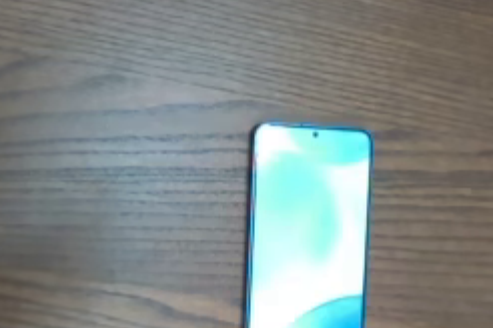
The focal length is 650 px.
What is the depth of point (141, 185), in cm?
37.6
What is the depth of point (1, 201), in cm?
36.1
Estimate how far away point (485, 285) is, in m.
0.42
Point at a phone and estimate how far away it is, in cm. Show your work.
Position in the image: (313, 161)
Opposite edges: (249, 254), (365, 259)
Apparent size = sqrt((365 - 249)**2 + (259 - 254)**2) = 116 px
Physical size ~ 7.3 cm
Depth = focal length * physical size / apparent size = 650 * 7.3 / 116 = 40.9 cm
